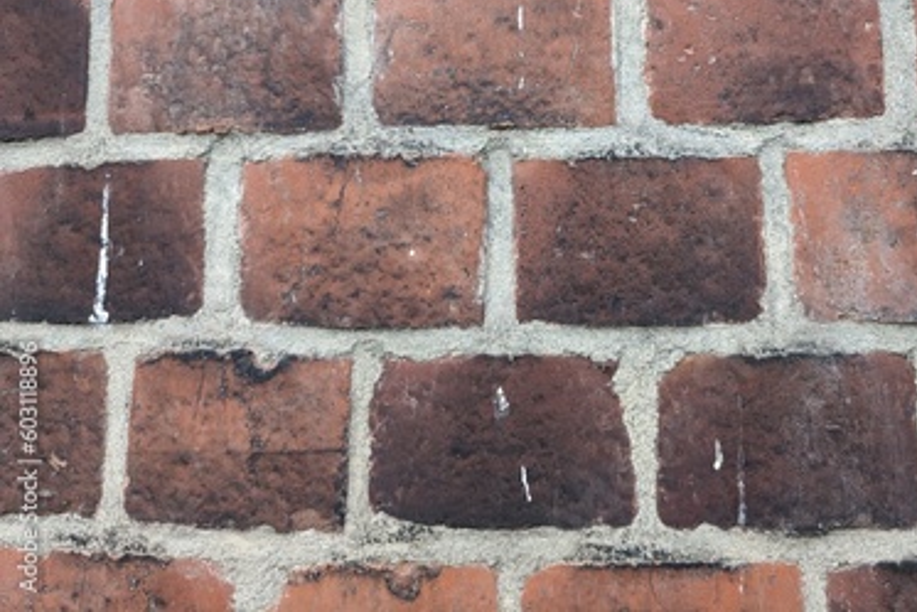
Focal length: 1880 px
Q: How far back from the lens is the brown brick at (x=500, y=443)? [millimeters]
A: 833
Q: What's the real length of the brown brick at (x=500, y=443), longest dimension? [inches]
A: 4.5
